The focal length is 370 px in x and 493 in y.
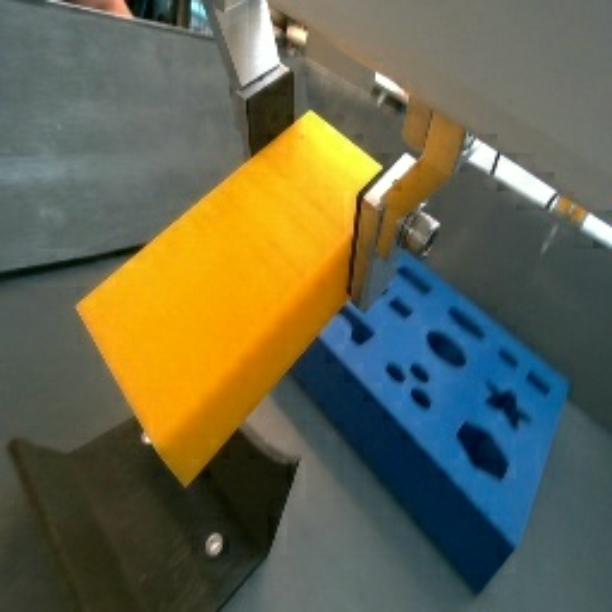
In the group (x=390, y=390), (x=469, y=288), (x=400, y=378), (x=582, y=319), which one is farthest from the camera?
(x=469, y=288)

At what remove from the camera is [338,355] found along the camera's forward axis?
1.042ft

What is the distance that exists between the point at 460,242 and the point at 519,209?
8.1cm

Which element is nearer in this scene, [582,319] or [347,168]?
[347,168]

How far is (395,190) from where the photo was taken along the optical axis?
10.5 centimetres

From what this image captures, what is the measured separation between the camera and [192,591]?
212 mm

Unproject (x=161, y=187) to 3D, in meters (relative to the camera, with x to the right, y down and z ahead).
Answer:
(-0.163, -0.105, 0.440)

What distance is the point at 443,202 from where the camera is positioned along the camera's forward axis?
1.803 ft

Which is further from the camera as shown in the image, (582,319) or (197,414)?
(582,319)

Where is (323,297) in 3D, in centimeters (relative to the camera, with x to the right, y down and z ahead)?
(0.8, -0.2, 12.3)

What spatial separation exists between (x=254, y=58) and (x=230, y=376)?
82 mm

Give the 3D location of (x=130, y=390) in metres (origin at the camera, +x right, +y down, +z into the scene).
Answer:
(-0.046, 0.017, 0.100)

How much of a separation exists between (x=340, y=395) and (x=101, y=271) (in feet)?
0.84

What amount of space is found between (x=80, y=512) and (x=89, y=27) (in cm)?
39.4

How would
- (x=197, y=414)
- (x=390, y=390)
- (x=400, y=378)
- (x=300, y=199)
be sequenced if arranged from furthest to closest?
(x=400, y=378) → (x=390, y=390) → (x=300, y=199) → (x=197, y=414)

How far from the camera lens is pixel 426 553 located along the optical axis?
0.28 metres

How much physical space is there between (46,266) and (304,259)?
34.3 centimetres

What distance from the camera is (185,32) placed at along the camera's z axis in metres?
0.50

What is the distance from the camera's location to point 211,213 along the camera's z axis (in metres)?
0.12

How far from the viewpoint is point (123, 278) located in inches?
4.50

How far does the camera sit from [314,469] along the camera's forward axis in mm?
299

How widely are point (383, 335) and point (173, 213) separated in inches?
10.57

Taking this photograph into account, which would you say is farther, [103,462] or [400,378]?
[400,378]
